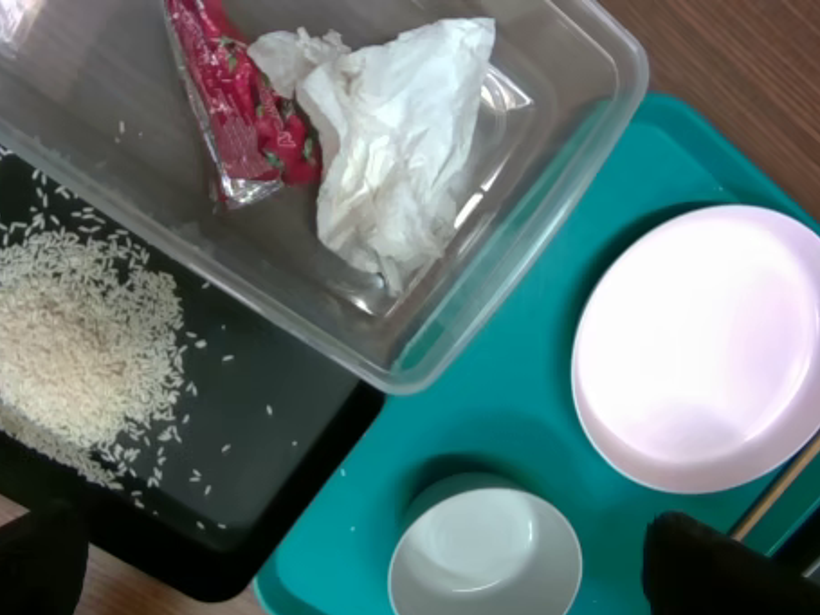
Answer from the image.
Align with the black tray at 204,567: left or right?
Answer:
Left
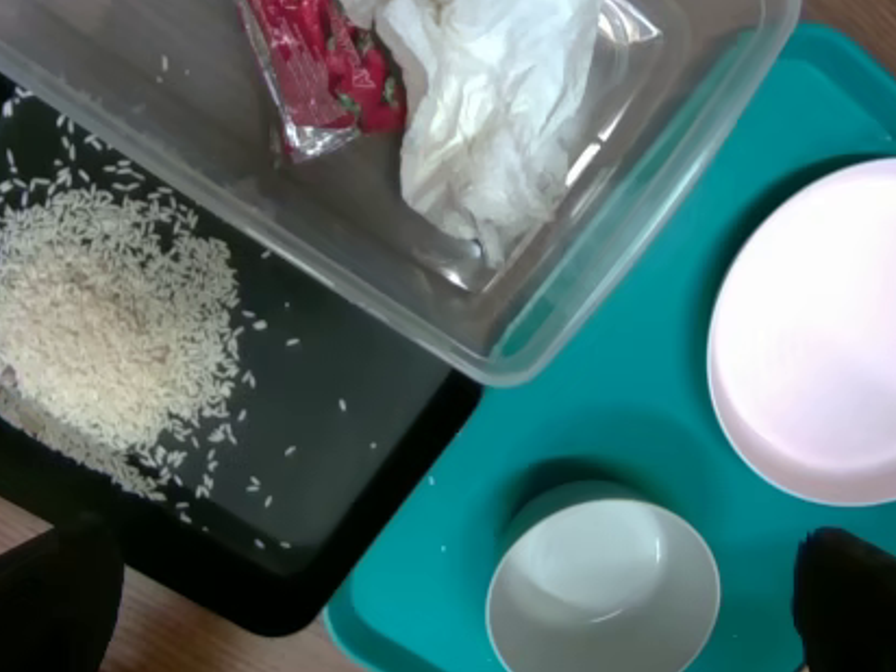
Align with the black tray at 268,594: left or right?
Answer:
Left
